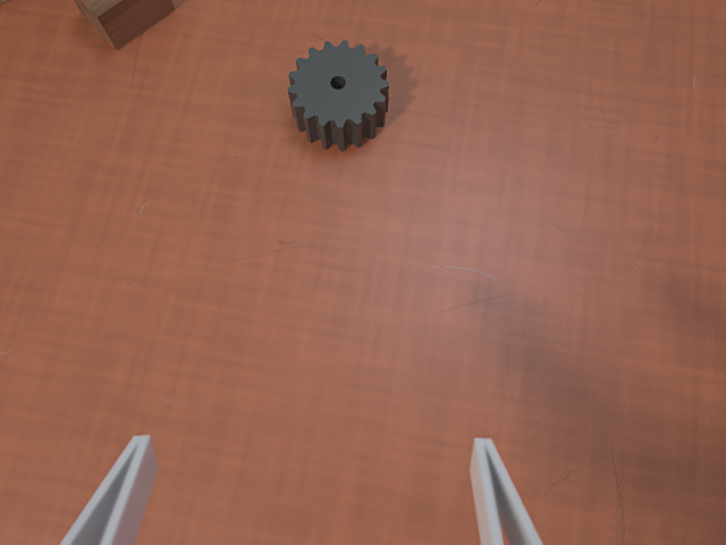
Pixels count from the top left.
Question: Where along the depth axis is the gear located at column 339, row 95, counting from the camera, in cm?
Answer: 26.6 cm

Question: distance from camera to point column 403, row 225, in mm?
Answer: 269 mm

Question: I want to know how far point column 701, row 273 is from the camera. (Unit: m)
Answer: 0.260 m

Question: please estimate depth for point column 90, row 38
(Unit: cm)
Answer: 30.1 cm

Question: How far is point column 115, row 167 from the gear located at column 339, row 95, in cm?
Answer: 10.2 cm

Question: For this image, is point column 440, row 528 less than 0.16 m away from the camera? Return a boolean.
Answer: False

